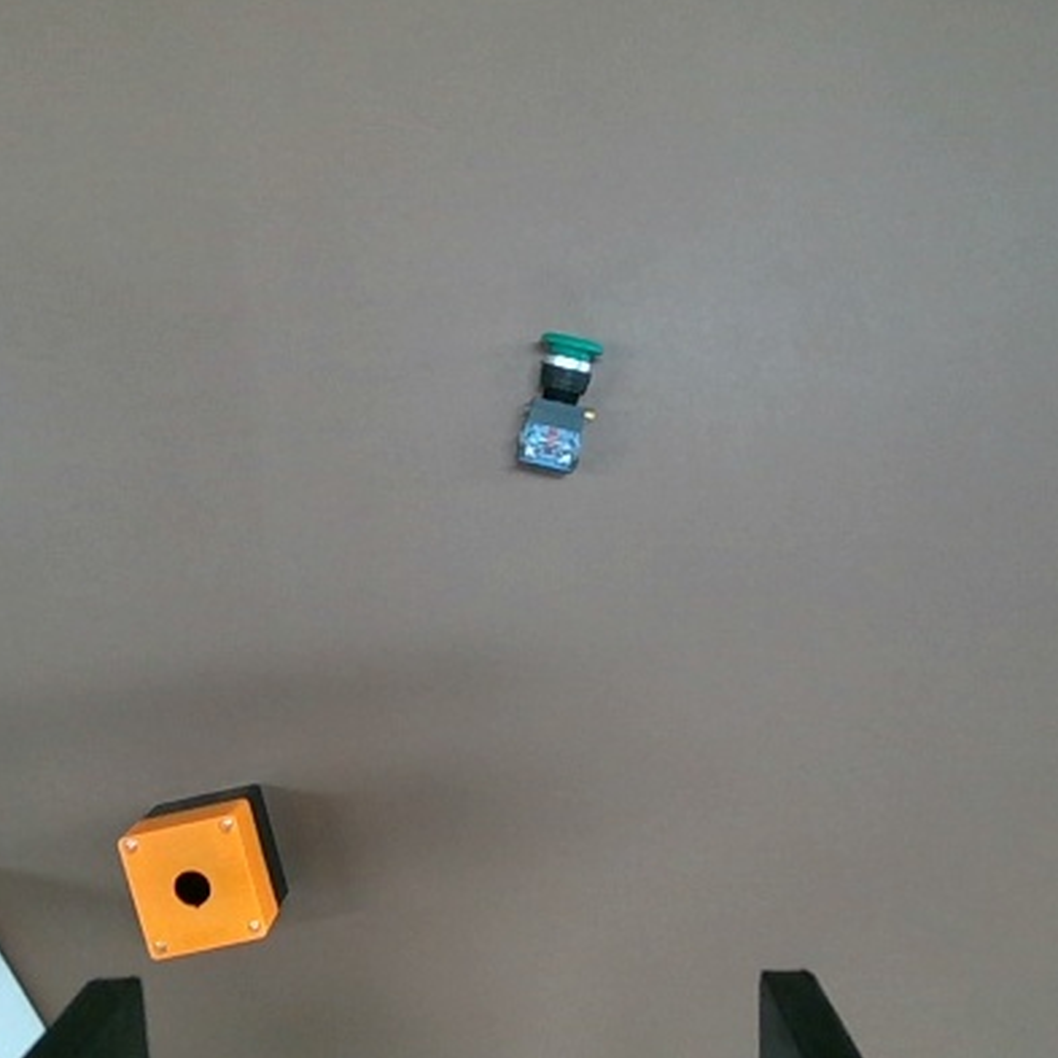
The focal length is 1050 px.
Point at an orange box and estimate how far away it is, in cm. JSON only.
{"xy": [203, 865], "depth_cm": 61.1}
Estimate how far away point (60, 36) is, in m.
0.61
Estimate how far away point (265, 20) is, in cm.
60.7
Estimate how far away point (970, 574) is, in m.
0.65
